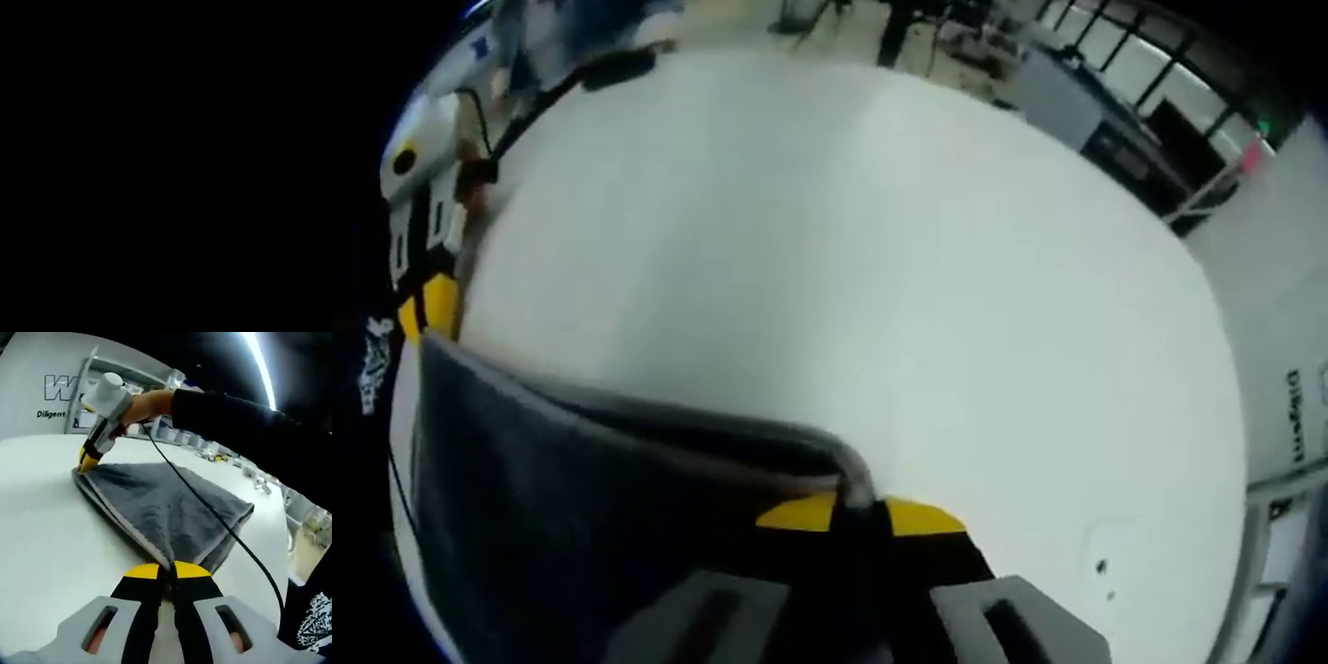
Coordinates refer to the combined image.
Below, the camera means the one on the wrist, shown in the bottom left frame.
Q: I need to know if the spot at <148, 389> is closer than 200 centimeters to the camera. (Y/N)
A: N.
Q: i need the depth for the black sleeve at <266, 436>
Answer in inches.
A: Its depth is about 7 inches.
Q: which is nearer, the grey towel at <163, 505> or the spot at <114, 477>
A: The grey towel at <163, 505> sits closer.
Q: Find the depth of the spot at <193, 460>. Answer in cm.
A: Close to 86 centimeters.
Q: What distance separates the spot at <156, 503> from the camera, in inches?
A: 9 inches, roughly.
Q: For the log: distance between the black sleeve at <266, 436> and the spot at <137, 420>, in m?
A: I'd say 0.23 meters.
